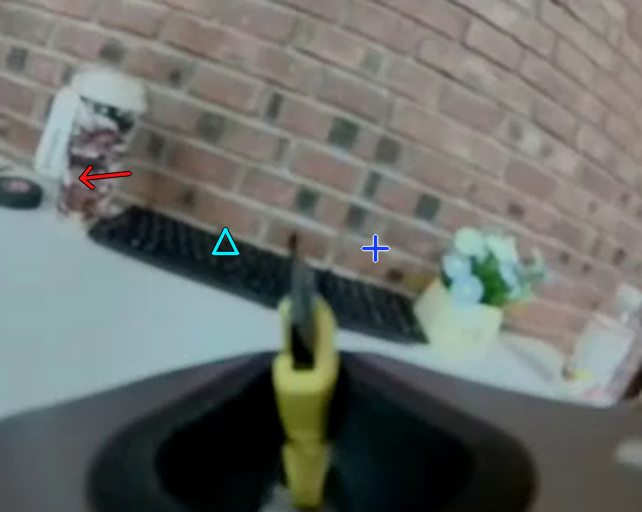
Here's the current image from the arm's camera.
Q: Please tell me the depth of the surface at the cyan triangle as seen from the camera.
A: 0.465 meters
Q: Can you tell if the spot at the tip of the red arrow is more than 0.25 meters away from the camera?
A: yes
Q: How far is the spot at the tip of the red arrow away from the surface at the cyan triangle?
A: 0.206 meters
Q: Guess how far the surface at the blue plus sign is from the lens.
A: 0.548 meters
